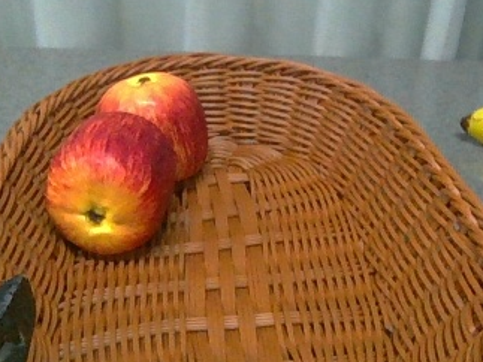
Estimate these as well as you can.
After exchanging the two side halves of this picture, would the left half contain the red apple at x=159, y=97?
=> no
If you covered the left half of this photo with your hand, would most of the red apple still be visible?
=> no
